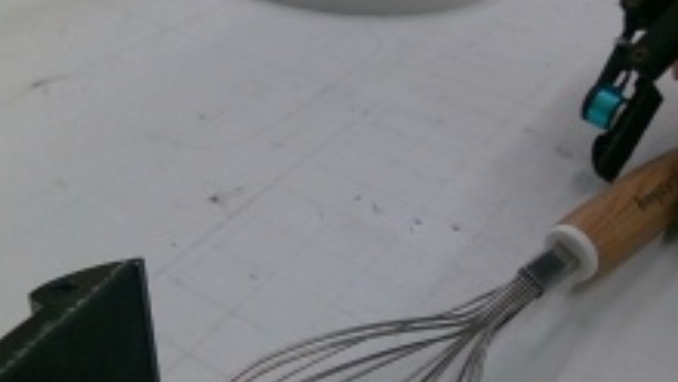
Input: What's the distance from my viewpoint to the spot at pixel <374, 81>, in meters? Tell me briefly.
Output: The spot at pixel <374, 81> sits 0.336 m from the camera.
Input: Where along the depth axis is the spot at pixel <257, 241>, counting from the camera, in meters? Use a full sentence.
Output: The distance between the camera and the spot at pixel <257, 241> comes out to 0.236 m.
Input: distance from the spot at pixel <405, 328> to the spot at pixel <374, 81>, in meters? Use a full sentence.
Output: A straight line from the spot at pixel <405, 328> to the spot at pixel <374, 81> would be 0.162 m long.
